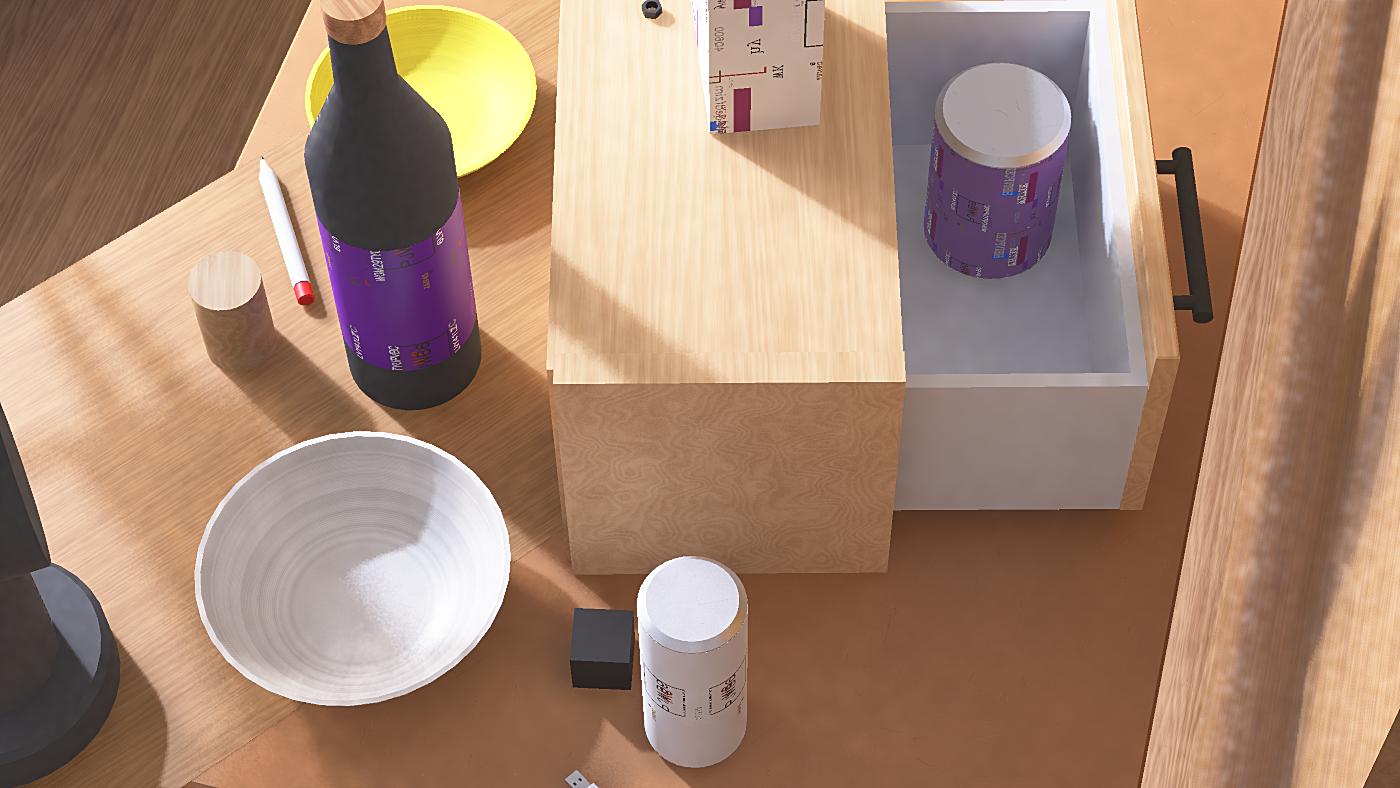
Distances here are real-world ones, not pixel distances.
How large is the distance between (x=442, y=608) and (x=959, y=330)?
33.0cm

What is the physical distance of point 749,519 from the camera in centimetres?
136.7

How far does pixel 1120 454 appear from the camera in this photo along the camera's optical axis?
1.367 m

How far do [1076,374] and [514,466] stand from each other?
1.069ft

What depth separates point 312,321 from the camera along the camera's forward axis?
1509 millimetres

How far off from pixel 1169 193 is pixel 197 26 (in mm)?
1245

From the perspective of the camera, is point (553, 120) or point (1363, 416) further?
point (553, 120)

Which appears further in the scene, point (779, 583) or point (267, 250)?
point (267, 250)

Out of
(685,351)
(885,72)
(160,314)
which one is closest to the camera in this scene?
(685,351)

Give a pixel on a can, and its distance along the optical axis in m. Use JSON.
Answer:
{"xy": [995, 169], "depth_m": 1.407}

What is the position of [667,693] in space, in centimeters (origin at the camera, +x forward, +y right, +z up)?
(128.4, -1.6, -14.7)

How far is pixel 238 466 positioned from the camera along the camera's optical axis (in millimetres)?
1455

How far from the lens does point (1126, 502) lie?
140.4 cm

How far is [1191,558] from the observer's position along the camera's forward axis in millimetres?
2177

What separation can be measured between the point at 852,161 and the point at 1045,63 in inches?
8.13

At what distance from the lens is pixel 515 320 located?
150.8 centimetres

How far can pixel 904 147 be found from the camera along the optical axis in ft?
5.081

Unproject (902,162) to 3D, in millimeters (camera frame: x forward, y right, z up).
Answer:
(1542, 119, 136)
